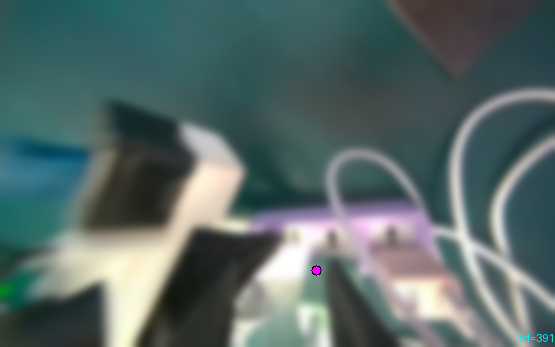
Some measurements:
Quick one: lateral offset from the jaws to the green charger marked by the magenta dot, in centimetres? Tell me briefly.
2.3 cm to the right, approximately.
